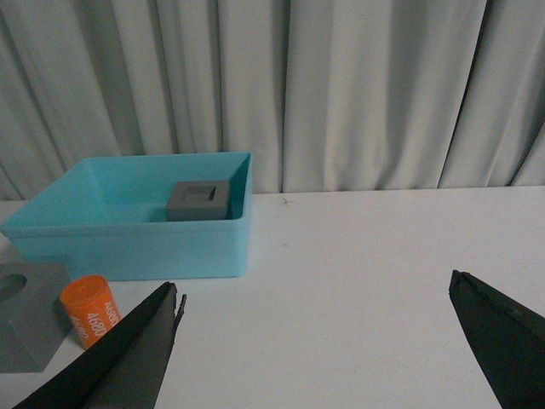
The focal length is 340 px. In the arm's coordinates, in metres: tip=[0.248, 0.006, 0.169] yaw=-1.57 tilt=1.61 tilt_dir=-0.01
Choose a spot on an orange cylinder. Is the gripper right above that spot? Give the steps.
Orange cylinder: pixel (88, 302)
Going straight down, the gripper lands: below the image
Gap right in the image ≈ -0.203 m
Gap up in the image ≈ 0.183 m
Image right, in the arm's axes = (cos(yaw), sin(yaw)) = (cos(-1.57), sin(-1.57)) = (0.001, -1.000)
Image up, in the arm's axes = (-sin(yaw), cos(yaw)) = (1.000, 0.001)
Move = gap right · image right + gap up · image up = -0.203 · (0.001, -1.000) + 0.183 · (1.000, 0.001) = (0.183, 0.203) m
New position = tip + move = (0.248, 0.006) + (0.183, 0.203) = (0.431, 0.209) m
Distance to move = √(0.183² + 0.203²) = 0.273 m
Lined up (within 0.02 m)? 0.273 ≥ 0.02, so no
